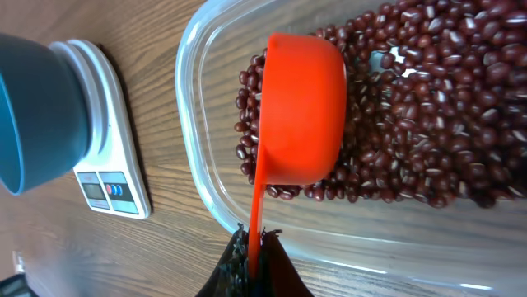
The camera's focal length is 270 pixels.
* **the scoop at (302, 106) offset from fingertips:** Right by 1.5 cm, then up by 4.5 cm, then forward by 2.1 cm.
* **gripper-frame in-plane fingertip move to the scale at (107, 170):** Left by 18.9 cm, then down by 8.9 cm.
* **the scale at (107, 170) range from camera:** 32.3 cm.
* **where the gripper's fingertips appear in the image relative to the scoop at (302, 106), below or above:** Below.
